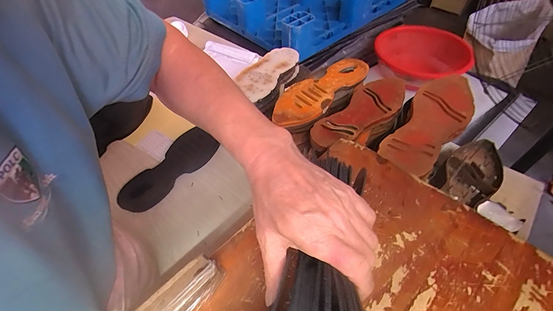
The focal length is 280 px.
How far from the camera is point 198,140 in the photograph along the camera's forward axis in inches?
26.82

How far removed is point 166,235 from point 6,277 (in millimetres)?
390

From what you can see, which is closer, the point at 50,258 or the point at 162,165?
the point at 50,258

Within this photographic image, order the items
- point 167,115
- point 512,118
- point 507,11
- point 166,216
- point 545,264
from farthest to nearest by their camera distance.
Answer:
point 507,11 > point 512,118 > point 167,115 > point 166,216 > point 545,264

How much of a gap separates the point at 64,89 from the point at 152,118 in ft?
1.731

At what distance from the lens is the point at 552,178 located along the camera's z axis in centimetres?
149.0

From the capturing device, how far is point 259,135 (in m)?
0.272

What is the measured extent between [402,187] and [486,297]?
144mm

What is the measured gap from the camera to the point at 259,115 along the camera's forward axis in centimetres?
29.5

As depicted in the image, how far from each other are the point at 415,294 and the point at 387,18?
1391 millimetres

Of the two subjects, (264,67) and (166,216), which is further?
(264,67)

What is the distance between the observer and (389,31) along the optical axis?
1.365 metres

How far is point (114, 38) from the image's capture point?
262 millimetres

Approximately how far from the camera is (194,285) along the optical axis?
0.299 m

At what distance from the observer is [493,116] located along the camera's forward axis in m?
1.128

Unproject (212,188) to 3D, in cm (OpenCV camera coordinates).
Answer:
(-14.6, 7.6, 63.3)

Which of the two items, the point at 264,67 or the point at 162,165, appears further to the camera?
the point at 264,67

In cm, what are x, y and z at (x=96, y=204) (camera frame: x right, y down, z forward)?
(-18.1, 5.0, 28.0)

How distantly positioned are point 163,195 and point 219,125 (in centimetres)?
40.1

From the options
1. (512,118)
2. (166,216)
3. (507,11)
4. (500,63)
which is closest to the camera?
(166,216)

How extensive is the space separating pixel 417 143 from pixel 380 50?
1.146 meters

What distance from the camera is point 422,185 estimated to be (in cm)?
37.9

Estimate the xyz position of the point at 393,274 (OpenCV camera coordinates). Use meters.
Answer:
(0.132, 0.134, 0.309)
